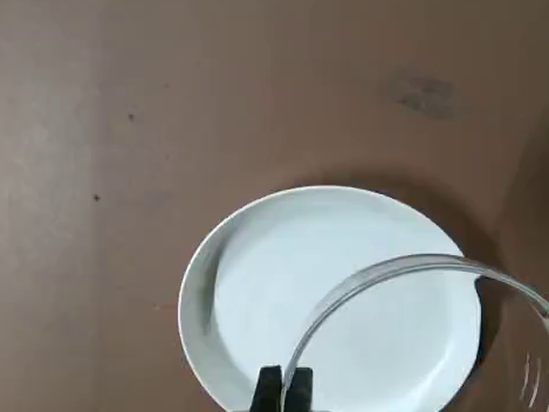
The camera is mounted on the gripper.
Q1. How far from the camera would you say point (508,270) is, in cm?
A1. 26.1 cm

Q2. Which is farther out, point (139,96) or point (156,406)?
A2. point (156,406)

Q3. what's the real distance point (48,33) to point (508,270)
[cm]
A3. 29.5 cm

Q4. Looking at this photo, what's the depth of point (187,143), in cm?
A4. 26.8 cm

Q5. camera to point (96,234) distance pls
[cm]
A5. 29.6 cm

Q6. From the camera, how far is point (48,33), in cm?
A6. 26.1 cm

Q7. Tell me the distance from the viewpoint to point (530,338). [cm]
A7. 27.1 cm

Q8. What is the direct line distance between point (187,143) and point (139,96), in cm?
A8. 3.6 cm

